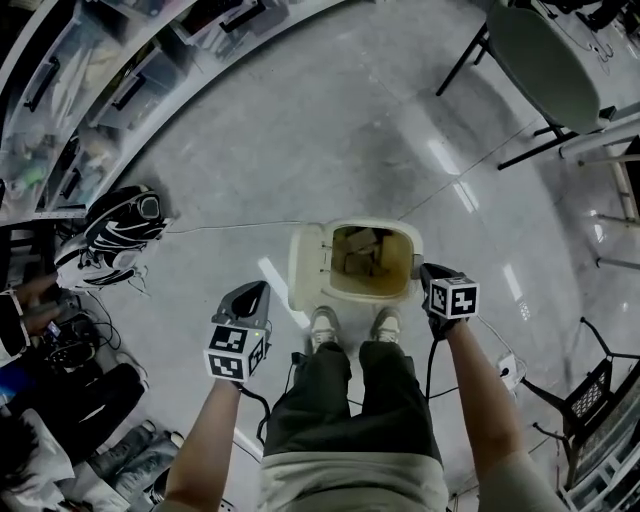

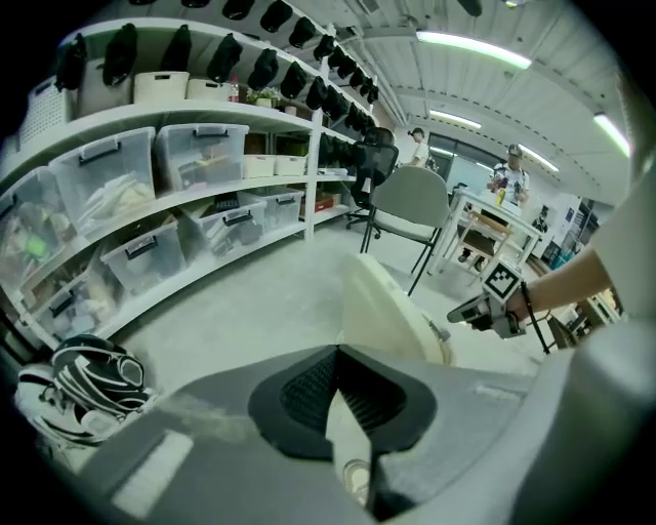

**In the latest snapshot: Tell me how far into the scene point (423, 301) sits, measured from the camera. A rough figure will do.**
1004 mm

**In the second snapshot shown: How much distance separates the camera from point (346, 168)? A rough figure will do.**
1782 mm

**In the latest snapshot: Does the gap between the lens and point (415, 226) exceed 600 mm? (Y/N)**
Y

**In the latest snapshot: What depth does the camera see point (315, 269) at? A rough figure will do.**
1147 mm

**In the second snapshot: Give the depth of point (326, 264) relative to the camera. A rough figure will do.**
1217 mm

